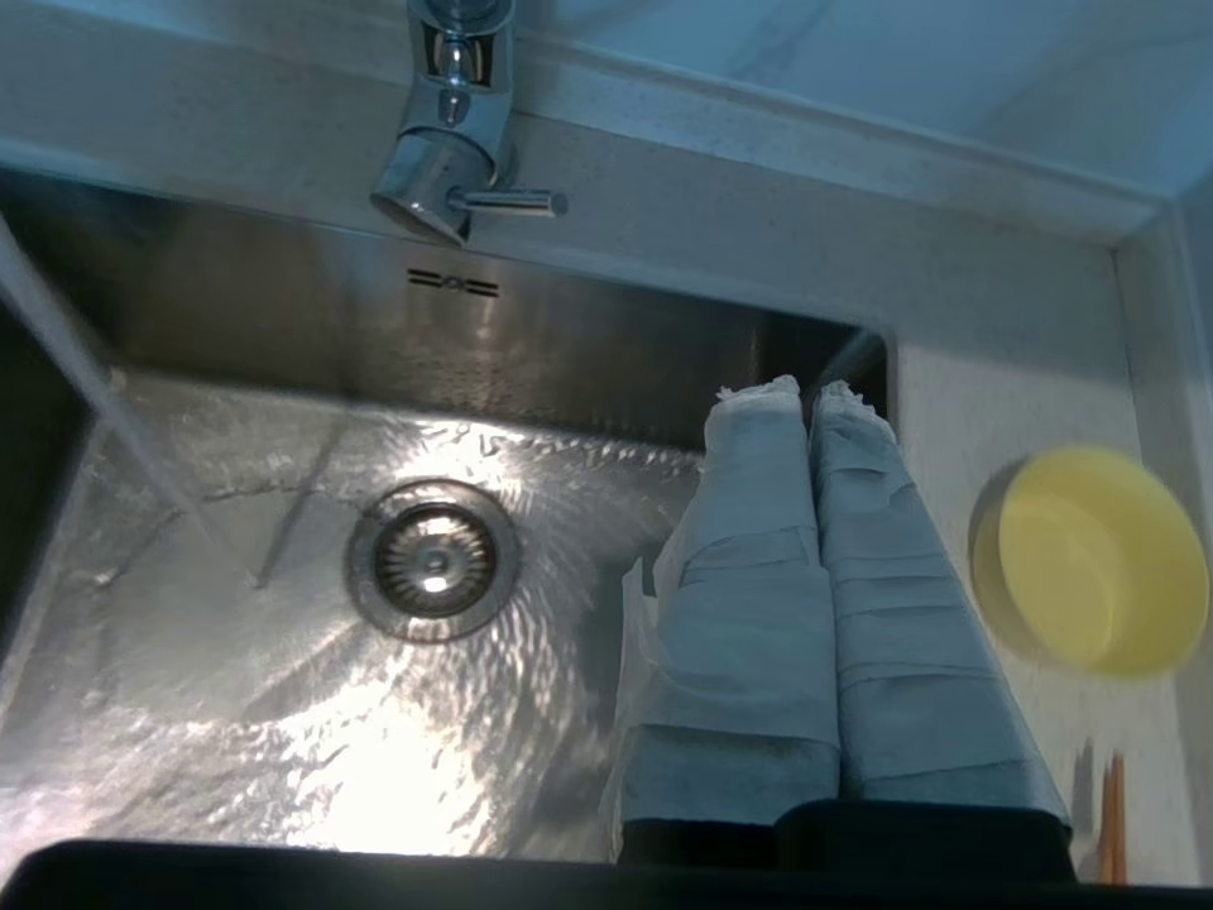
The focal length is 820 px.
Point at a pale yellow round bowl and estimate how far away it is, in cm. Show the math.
Location: (1087, 547)
Edge pixels: (982, 523), (1208, 595)
Size in the image = sqrt((1208 - 982)**2 + (595 - 523)**2) = 237 px
Real size ~ 13.0 cm
Distance = focal length * real size / size in the image = 820 * 13.0 / 237 = 45.0 cm
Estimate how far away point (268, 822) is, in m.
0.499
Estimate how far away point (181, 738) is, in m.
0.506
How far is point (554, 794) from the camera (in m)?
0.546
